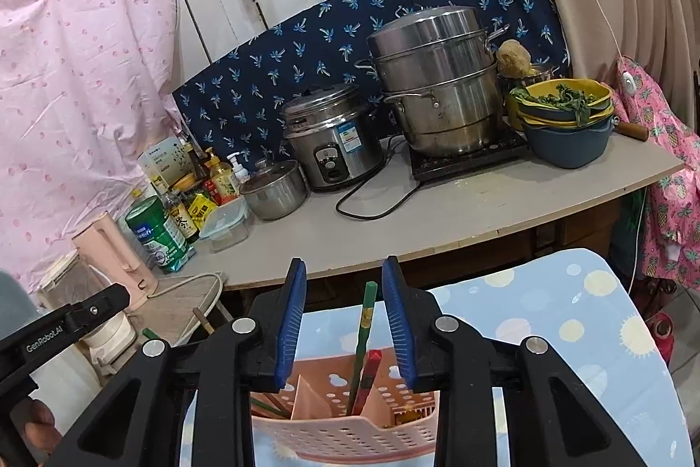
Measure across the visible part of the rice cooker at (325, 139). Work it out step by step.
Actual size ≈ 22.7 cm
Opposite edges: (292, 149), (372, 126)
Apparent size = sqrt((372 - 292)^2 + (149 - 126)^2) = 83 px
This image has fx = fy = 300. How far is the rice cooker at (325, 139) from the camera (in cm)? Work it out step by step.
Distance from the camera = focal length * actual size / apparent size = 300 * 22.7 / 83 = 82.0 cm
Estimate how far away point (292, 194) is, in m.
0.826
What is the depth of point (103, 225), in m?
0.524
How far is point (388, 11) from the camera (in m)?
0.824
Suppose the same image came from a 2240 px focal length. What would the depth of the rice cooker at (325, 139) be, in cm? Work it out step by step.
Distance from the camera = focal length * actual size / apparent size = 2240 * 22.7 / 83 = 612.6 cm
